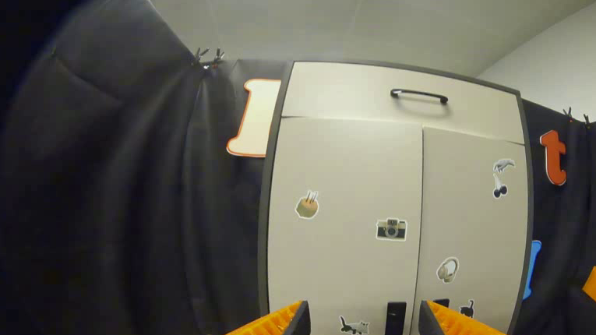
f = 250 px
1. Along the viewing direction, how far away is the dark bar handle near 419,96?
46.3 cm
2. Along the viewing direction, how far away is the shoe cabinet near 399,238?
38.3 cm
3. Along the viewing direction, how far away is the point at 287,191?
42.4 cm
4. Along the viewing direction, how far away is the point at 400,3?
163.6 cm
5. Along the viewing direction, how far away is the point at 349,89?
48.9 cm
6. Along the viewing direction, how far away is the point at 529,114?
65.7 cm
